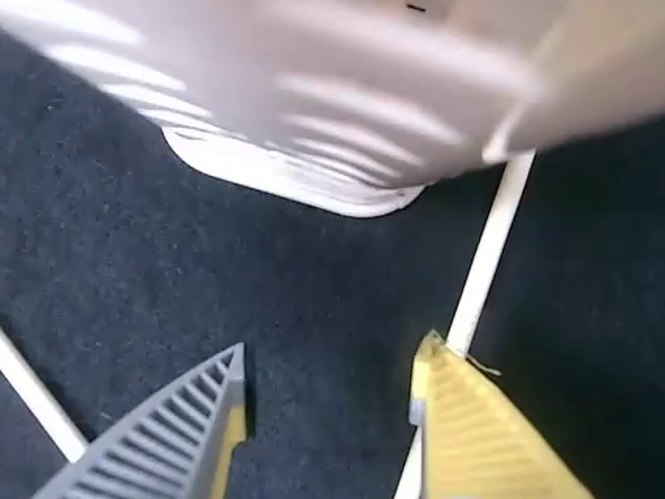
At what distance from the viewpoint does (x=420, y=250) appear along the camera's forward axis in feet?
0.47

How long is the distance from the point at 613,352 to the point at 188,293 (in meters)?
0.10

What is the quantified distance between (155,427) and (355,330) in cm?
6.5

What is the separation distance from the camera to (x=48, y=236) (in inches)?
5.75

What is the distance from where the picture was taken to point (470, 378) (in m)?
0.11

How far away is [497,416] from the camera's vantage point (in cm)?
10.1

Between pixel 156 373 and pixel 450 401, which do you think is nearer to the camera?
pixel 450 401

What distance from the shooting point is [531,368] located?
147 mm

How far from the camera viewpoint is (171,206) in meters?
0.14

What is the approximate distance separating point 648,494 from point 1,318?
0.17 m

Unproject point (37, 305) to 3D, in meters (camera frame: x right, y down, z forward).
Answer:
(-0.076, 0.014, 0.150)

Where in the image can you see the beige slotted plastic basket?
(328, 55)

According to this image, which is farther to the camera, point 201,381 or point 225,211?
point 225,211

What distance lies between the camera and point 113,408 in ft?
0.51

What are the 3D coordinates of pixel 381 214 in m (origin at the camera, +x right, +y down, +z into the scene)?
(0.012, -0.008, 0.141)

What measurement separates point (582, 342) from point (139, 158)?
0.377 feet

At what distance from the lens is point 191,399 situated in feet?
0.33
